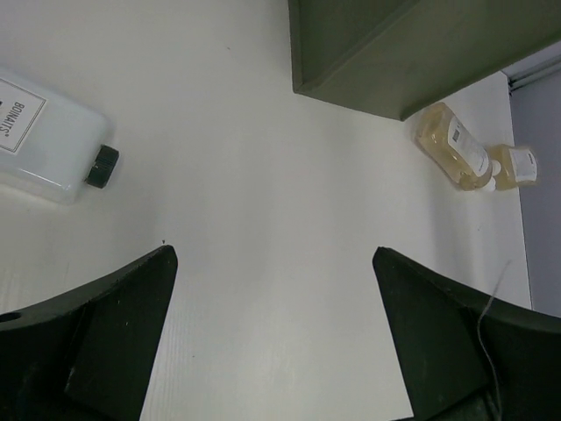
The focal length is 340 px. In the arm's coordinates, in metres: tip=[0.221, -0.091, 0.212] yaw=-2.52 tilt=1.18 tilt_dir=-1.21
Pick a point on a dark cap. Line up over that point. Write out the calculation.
Dark cap: at (102, 167)
Going straight down, the gripper lands at: (163, 277)
Offset right in the picture ~ -0.065 m
Offset up in the picture ~ 0.083 m
Picture right, in the arm's axes = (cos(yaw), sin(yaw)) = (cos(-2.52), sin(-2.52)) = (-0.813, -0.582)
Picture up, in the arm's axes = (-sin(yaw), cos(yaw)) = (0.582, -0.813)
Move = offset right * picture right + offset up * picture up = -0.065 * (-0.813, -0.582) + 0.083 * (0.582, -0.813) = (0.101, -0.030) m
New position = tip + move = (0.221, -0.091) + (0.101, -0.030) = (0.322, -0.121) m
Length of the move = sqrt(0.101**2 + (-0.030)**2) = 0.105 m
Lined up before the move (within 0.02 m)? 0.105 >= 0.02, so no
